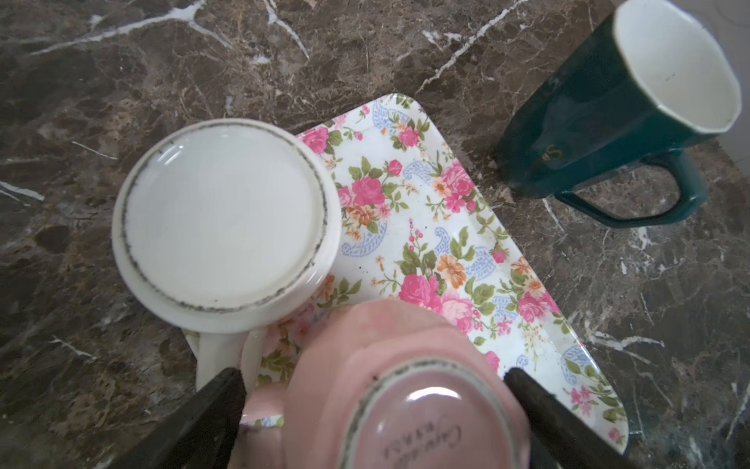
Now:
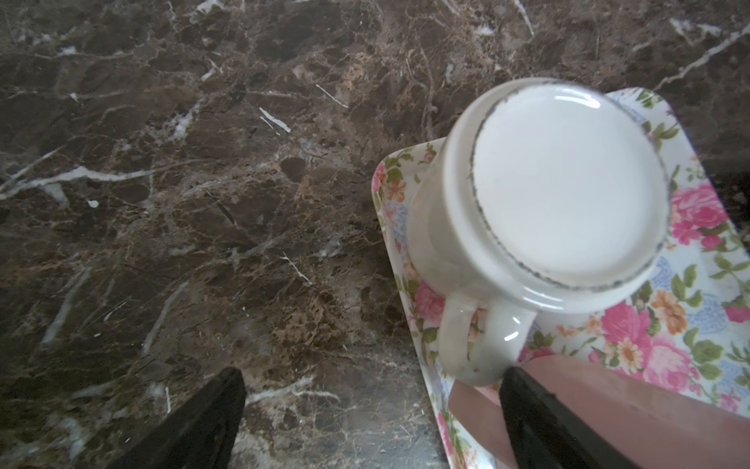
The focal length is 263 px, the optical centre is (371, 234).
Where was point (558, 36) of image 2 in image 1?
[331, 56]
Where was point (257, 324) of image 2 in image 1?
[26, 428]
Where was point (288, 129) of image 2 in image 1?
[41, 197]
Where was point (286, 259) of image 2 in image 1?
[58, 342]
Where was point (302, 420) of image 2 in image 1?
out of view
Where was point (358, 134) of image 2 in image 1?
hidden
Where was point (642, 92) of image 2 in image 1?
[397, 96]
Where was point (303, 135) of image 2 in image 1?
[62, 200]
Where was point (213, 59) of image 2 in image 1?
out of view
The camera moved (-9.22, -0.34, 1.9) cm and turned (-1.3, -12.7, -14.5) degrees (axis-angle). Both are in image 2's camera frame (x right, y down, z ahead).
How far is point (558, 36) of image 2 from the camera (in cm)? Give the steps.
In image 1: (331, 56)
Lens distortion: small, but non-square pixels can throw off triangulation
Depth by eye ≈ 20.4 cm
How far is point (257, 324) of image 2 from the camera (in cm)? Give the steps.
In image 1: (26, 428)
Lens distortion: small, but non-square pixels can throw off triangulation
Depth by eye ≈ 15.3 cm
